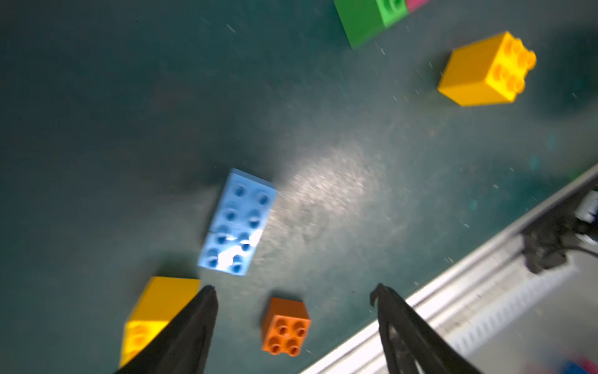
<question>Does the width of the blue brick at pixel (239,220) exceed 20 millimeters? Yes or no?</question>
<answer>Yes</answer>
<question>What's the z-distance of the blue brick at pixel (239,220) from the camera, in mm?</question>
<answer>Approx. 136 millimeters</answer>
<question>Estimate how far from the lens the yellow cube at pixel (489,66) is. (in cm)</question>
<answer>Approx. 13.8 centimeters</answer>
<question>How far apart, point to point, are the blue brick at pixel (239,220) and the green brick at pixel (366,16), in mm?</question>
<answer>Approx. 139 millimeters</answer>
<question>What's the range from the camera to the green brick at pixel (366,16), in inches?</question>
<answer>Approx. 4.8 inches</answer>
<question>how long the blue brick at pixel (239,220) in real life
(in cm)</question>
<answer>Approx. 6.3 centimeters</answer>
